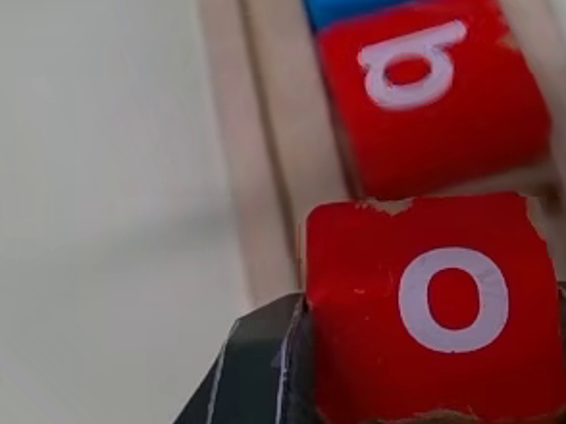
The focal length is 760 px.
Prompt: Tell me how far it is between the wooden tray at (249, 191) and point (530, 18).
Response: 5.7 cm

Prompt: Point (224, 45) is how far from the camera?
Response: 13.7 cm

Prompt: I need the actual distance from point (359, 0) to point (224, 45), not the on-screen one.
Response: 2.5 cm

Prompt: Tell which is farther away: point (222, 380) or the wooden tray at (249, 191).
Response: the wooden tray at (249, 191)

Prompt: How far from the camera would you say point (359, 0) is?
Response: 13.1 cm

